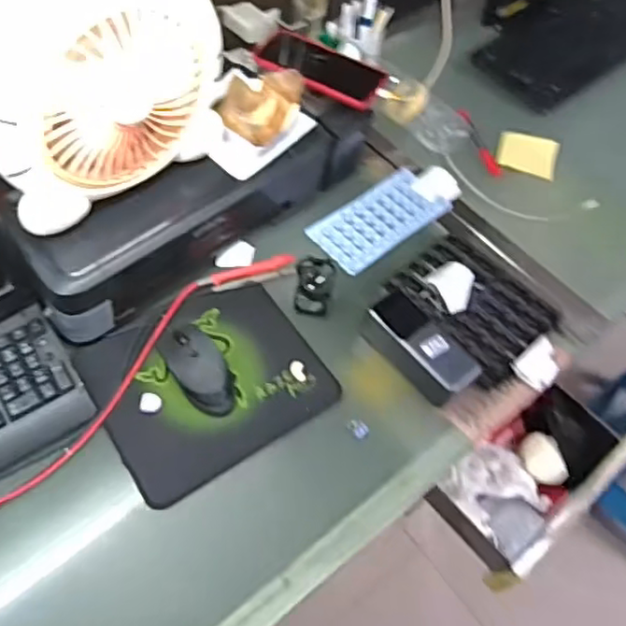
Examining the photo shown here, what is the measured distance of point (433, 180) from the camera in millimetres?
935

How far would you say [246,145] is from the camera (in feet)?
2.38

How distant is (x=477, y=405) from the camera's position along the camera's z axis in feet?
2.54

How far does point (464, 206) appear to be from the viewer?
0.93 meters

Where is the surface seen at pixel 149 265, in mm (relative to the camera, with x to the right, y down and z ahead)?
(-196, -58, 735)

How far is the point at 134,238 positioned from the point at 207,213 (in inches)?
3.49

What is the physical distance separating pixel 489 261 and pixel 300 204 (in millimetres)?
249

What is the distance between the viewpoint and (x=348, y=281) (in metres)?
0.82

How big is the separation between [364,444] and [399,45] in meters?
0.76

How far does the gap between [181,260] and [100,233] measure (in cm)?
12.4

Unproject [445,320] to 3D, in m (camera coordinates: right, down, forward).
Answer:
(0.149, 0.004, 0.793)

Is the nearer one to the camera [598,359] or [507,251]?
[507,251]

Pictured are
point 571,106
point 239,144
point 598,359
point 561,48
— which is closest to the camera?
point 239,144

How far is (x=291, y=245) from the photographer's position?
85.4cm

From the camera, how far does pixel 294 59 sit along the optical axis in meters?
0.95

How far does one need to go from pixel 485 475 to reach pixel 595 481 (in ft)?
0.40

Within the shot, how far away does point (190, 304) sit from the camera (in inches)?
29.88

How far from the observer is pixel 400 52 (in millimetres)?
1158

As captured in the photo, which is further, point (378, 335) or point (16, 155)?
point (378, 335)

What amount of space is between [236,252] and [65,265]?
23.2 cm

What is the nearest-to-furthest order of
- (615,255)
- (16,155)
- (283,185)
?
(16,155) < (283,185) < (615,255)

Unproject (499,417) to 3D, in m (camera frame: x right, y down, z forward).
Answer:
(0.204, 0.114, 0.787)

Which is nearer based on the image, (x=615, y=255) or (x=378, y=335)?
(x=378, y=335)
